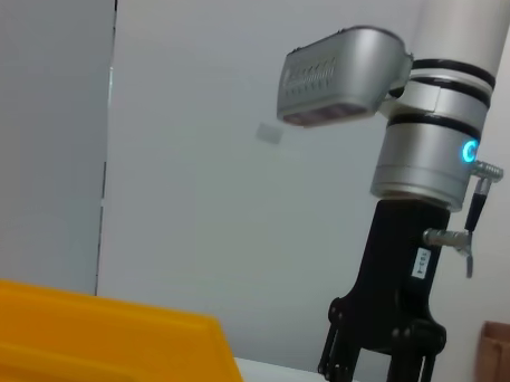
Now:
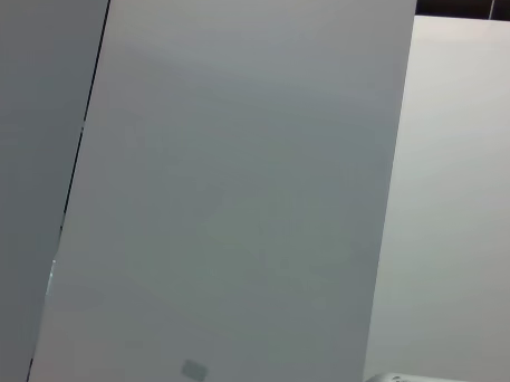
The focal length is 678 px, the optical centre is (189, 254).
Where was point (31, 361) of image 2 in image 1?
[107, 138]
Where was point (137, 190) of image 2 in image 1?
out of view
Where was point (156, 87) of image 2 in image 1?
out of view
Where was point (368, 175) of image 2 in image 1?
out of view
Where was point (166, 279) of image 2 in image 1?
[233, 38]
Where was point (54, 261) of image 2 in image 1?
[114, 33]
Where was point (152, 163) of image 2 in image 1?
out of view
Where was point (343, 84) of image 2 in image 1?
out of view
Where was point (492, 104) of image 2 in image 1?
out of view
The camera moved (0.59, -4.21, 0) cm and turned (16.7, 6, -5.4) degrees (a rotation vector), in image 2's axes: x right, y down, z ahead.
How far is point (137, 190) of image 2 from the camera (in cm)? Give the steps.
Same point in image 1: out of view, so can't triangulate
Estimated depth ~ 86.6 cm
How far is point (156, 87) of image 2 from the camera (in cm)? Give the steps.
Same point in image 1: out of view, so can't triangulate
Estimated depth ~ 88.5 cm
